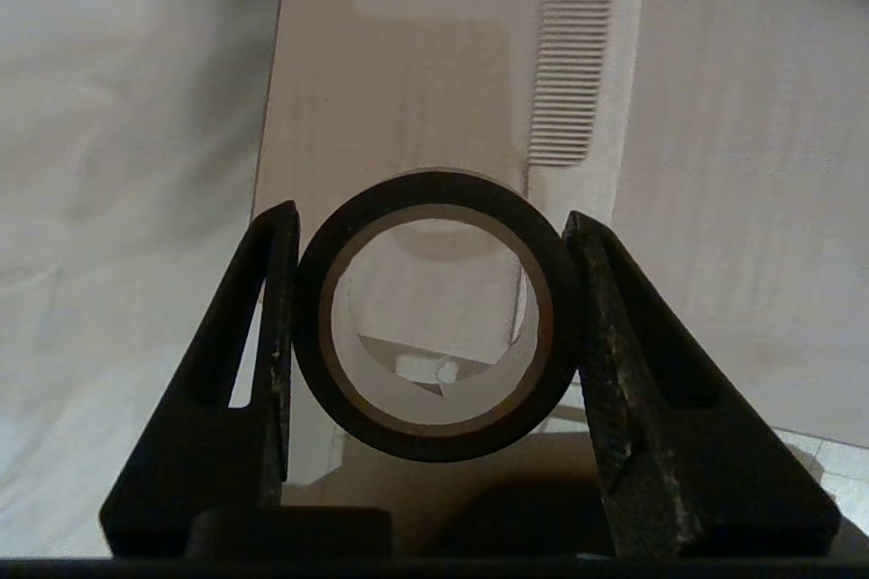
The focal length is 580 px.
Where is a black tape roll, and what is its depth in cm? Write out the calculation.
Location: (430, 194)
Opposite edges: (432, 461), (440, 171)
Size in the image = √((440 − 432)² + (461 − 171)²) = 290 px
Actual size ≈ 5.7 cm
Distance from the camera = focal length × actual size ÷ size in the image = 580 × 5.7 ÷ 290 = 11.4 cm
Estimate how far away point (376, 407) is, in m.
0.117
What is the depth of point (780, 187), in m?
0.173
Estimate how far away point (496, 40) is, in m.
0.174
